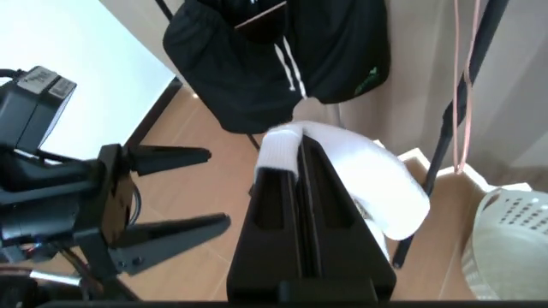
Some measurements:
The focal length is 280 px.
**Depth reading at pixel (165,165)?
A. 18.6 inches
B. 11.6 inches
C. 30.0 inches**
B

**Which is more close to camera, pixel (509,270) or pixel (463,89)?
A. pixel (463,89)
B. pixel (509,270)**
A

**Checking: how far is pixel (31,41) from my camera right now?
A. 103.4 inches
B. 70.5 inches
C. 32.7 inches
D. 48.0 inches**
D

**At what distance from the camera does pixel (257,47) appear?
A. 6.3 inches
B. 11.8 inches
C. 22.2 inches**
C

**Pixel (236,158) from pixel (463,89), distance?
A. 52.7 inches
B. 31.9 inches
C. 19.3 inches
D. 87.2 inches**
A

